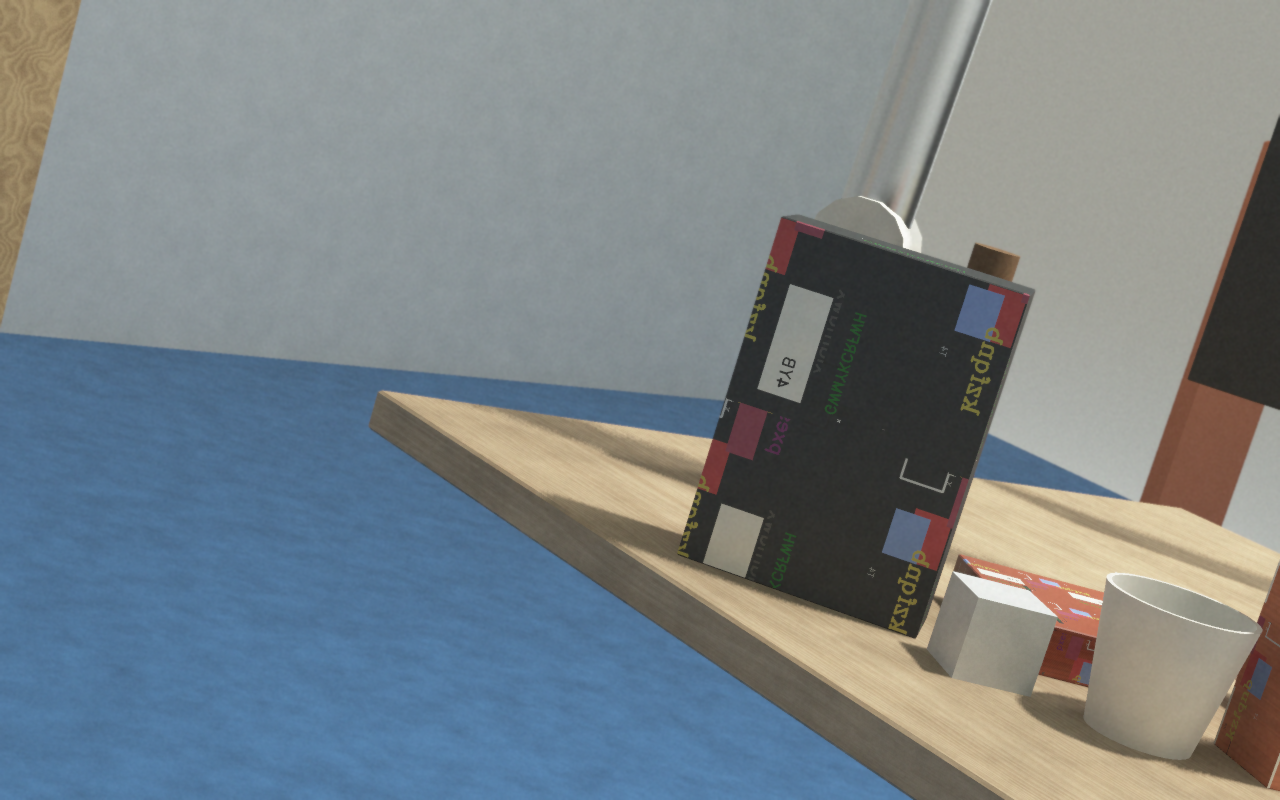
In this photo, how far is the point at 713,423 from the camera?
598.5 cm

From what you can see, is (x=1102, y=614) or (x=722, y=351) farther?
(x=722, y=351)

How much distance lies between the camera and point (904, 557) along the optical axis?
1297mm

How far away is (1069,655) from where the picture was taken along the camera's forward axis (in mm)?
1303

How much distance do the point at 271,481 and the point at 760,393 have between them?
2820 mm

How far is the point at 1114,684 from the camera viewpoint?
3.955ft

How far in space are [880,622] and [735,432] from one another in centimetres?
14.4

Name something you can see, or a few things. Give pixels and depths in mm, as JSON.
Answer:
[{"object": "box", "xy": [854, 422], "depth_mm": 1295}]

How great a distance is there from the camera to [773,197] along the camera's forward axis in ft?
20.543

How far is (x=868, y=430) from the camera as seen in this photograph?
1.294 metres

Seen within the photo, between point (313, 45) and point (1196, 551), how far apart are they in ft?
11.005

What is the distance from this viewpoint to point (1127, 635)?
47.11 inches

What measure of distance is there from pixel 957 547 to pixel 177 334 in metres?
3.519

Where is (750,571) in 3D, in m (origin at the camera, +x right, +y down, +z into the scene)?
(0.067, 0.105, 1.320)

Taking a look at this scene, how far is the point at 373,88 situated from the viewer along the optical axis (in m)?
5.049

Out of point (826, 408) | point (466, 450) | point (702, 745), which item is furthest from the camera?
point (702, 745)

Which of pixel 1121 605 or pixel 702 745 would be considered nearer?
pixel 1121 605

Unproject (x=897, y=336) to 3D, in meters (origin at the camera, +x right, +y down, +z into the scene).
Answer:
(0.153, -0.038, 1.284)
